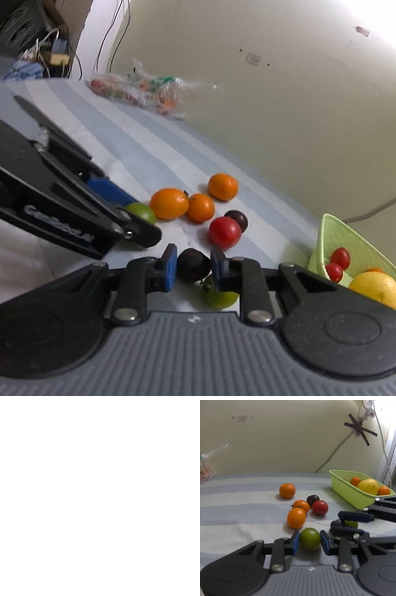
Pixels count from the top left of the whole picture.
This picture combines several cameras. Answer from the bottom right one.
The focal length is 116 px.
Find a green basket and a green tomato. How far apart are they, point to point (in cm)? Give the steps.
Green basket: at (347, 489), depth ≈ 26.9 cm
Green tomato: at (310, 538), depth ≈ 13.7 cm
Offset in the image plane ≈ 11.9 cm
Depth offset = 26.9 − 13.7 = 13.2 cm
Straight-line distance = √(offset in the image plane² + depth offset²) = √(11.9² + 13.2²) = 17.8 cm
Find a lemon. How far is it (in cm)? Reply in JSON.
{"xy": [368, 486], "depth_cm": 28.0}
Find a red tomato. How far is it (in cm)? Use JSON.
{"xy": [320, 507], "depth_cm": 21.8}
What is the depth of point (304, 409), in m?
0.32
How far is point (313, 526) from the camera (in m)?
0.20
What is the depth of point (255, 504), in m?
0.22
